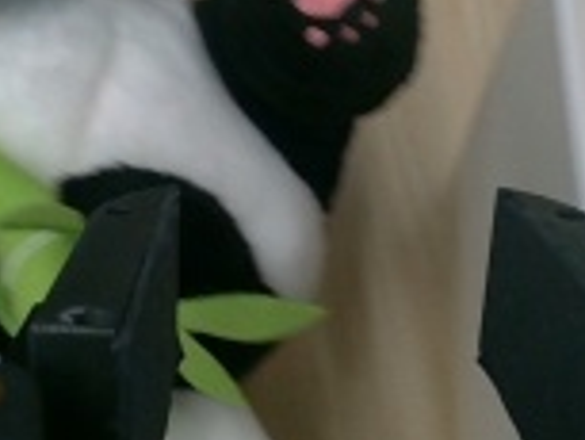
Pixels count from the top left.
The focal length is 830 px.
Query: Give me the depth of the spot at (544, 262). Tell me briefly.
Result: Approximately 87mm.
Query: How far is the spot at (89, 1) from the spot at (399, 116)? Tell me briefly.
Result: ~139mm
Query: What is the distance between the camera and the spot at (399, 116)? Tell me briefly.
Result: Roughly 304mm from the viewpoint.
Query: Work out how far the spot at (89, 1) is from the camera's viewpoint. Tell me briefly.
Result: That's 197mm.
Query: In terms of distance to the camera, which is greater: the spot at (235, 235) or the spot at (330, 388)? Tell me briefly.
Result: The spot at (330, 388), I'd say.
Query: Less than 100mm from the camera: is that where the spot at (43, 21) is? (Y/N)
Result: N
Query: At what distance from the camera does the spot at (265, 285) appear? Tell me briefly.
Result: 196mm from the camera.
